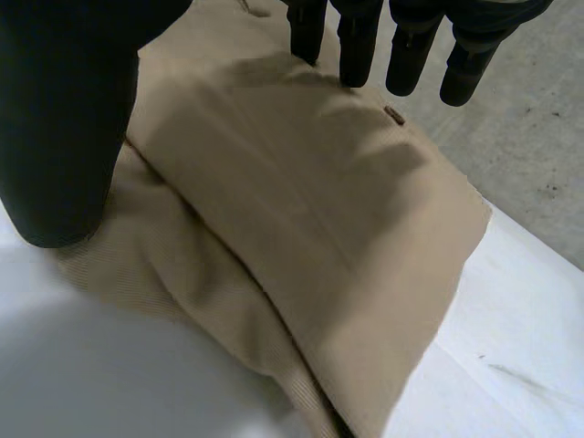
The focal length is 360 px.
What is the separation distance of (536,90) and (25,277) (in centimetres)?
71.2

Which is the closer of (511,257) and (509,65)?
(511,257)

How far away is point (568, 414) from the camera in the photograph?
7.55 inches

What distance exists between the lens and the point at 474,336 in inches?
8.18

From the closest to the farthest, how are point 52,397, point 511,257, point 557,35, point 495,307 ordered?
point 52,397, point 495,307, point 511,257, point 557,35

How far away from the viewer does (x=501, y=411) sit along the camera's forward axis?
0.164 m

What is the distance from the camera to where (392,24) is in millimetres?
695

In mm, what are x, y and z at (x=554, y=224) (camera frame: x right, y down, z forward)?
(441, 15, 591)

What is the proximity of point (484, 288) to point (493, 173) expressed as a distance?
43.6 cm

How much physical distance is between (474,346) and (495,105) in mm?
556

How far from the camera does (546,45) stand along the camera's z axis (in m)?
0.566

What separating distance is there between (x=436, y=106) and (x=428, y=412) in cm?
64.1

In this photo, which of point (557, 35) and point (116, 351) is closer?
point (116, 351)

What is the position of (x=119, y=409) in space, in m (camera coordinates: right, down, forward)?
(-0.047, 0.054, 0.099)

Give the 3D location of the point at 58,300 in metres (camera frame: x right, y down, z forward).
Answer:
(-0.074, 0.027, 0.115)

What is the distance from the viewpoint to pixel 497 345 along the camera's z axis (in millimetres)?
213

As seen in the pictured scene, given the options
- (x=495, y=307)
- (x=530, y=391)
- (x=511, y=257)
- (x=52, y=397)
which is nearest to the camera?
(x=52, y=397)

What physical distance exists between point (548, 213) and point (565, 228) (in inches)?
1.28

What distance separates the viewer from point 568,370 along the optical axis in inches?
9.20

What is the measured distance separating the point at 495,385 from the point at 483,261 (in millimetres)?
169

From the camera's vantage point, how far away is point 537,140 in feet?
1.934

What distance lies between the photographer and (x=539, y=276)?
1.285ft

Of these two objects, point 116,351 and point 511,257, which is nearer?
point 116,351
